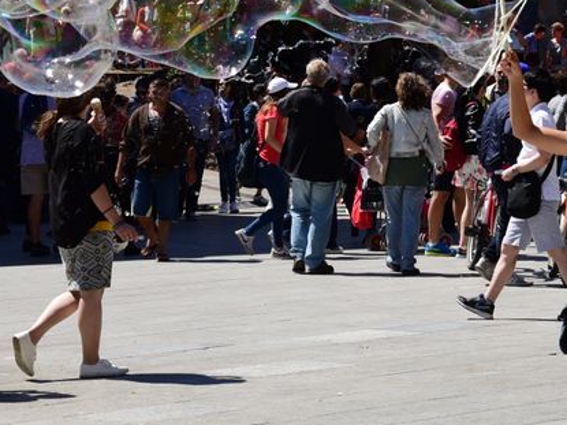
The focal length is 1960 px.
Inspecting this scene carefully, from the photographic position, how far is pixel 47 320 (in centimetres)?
1115

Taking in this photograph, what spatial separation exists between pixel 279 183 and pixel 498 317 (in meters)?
5.38

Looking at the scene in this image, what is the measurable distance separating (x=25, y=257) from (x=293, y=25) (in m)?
16.2

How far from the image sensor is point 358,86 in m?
20.7

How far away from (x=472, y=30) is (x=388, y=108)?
549 centimetres

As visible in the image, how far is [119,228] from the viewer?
11.0m

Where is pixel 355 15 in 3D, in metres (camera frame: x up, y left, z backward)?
(1.21, -0.44, -12.05)

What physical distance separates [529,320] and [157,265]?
5.79 meters

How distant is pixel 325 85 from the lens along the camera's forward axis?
17.3 meters

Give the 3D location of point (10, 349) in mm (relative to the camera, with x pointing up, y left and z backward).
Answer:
(-863, 1726, -12650)

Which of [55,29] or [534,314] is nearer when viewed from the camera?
[55,29]

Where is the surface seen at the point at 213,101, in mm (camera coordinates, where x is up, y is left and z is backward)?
(1361, 854, -24148)

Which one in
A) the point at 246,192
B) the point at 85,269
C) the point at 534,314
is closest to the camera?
the point at 85,269

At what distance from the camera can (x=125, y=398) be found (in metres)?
10.5

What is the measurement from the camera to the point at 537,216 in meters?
13.8

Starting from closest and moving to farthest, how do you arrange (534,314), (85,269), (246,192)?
(85,269) < (534,314) < (246,192)

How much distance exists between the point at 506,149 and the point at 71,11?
190 inches

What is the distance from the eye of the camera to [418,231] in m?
18.8

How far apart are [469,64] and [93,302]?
8.28 feet

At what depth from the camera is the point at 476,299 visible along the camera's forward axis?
537 inches

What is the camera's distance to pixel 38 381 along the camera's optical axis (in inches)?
441
